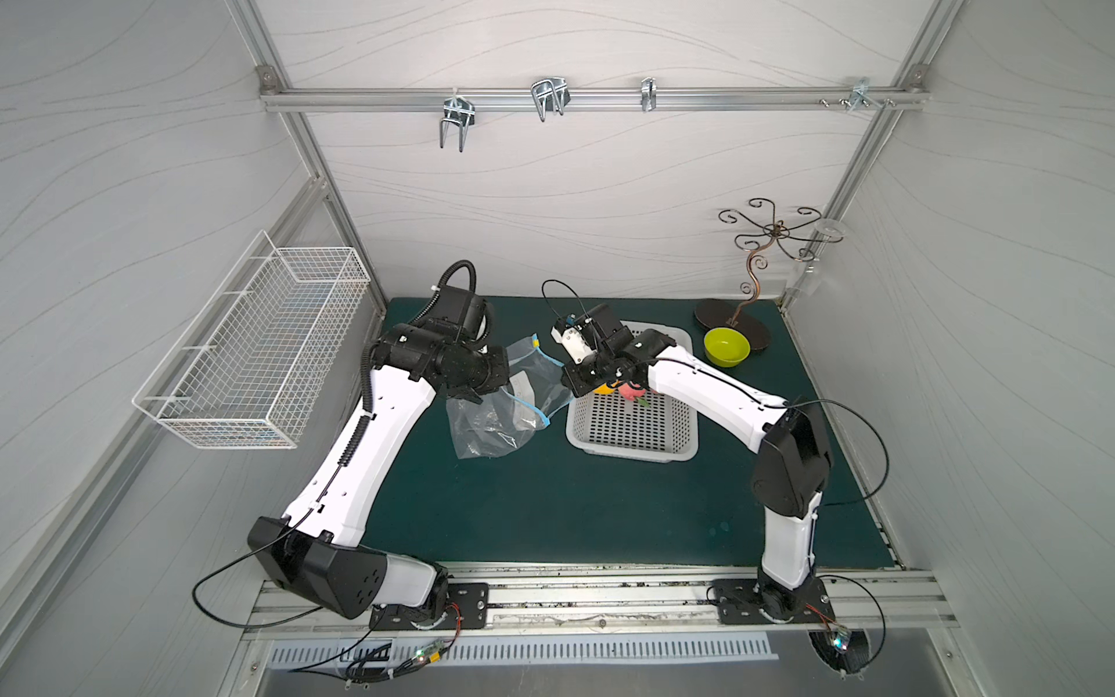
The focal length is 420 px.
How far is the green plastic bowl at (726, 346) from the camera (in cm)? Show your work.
Physical size ≈ 11.7 cm
Endpoints: (709, 329), (742, 362)
Size in the image = √((742 − 709)² + (362 − 329)²) = 47 px
Distance from the camera = focal length × physical size / size in the image = 420 × 11.7 / 47 = 104.6 cm
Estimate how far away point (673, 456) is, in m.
0.83
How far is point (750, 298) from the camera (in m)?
1.08
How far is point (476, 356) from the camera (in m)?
0.62
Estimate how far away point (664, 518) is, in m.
0.86
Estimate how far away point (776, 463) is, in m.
0.48
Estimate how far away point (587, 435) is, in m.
0.96
